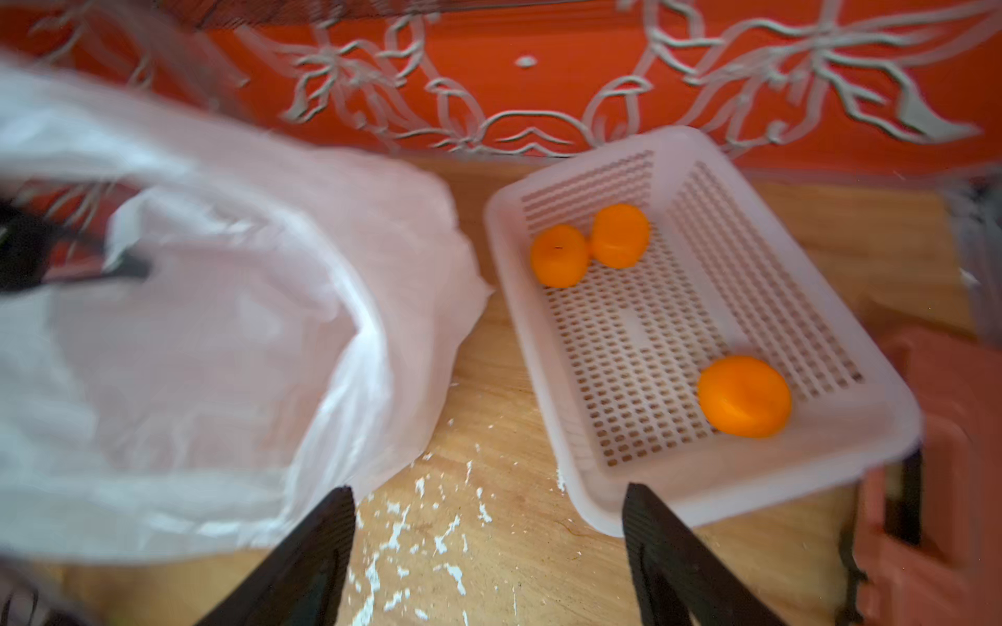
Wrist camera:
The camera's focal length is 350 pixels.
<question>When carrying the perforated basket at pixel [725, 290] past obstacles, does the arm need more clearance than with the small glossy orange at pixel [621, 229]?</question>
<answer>Yes</answer>
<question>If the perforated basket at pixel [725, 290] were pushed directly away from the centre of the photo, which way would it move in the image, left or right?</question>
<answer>Right</answer>
